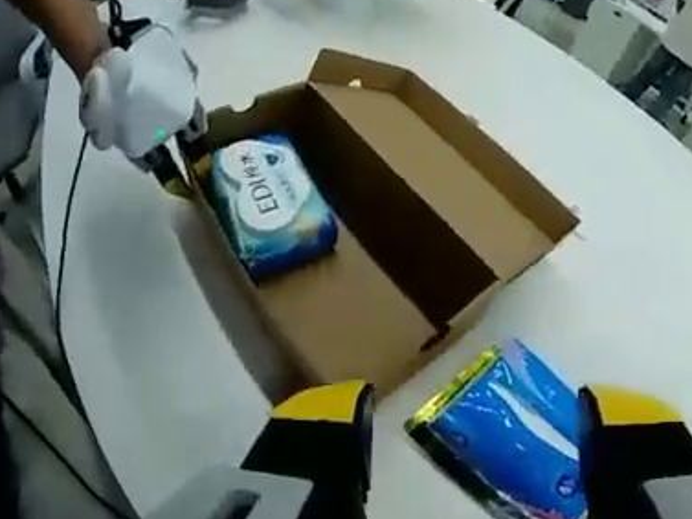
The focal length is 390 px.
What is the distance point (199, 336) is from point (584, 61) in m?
3.286

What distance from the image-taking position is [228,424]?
282 mm

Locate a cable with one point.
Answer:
(65, 226)

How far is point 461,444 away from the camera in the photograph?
243 millimetres

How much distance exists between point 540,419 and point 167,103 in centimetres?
33.2

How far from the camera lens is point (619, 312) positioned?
1.202 feet

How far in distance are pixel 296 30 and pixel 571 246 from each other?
0.615 metres

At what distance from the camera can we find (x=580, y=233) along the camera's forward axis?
0.433 meters

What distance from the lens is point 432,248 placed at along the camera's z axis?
321 mm

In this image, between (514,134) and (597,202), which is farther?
(514,134)

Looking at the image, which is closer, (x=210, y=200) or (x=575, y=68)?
(x=210, y=200)

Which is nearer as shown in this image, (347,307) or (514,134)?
(347,307)

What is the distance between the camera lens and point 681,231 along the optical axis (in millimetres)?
464

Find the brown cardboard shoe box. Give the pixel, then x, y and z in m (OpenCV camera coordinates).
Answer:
(399, 226), at (0.048, -0.030, 0.344)

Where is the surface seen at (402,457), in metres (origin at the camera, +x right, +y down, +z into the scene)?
(0.035, 0.158, 0.278)

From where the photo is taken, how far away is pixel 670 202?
50.4cm

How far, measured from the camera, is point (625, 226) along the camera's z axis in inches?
17.78

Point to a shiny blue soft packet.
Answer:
(513, 442)

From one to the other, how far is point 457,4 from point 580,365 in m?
1.005

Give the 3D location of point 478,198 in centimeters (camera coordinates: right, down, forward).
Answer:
(13.0, -6.0, 36.2)

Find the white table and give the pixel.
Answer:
(656, 263)
